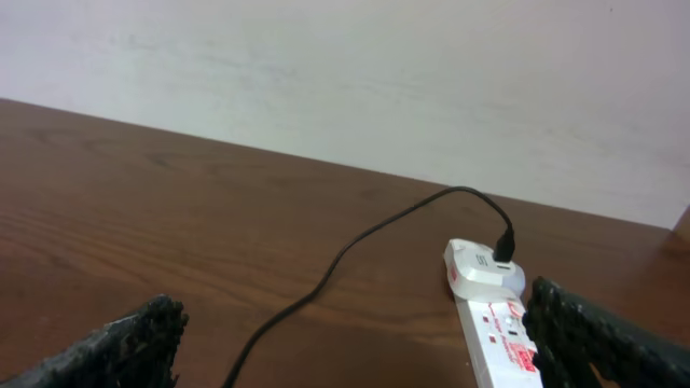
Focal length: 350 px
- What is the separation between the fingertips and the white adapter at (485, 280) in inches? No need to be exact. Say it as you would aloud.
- Eleven inches
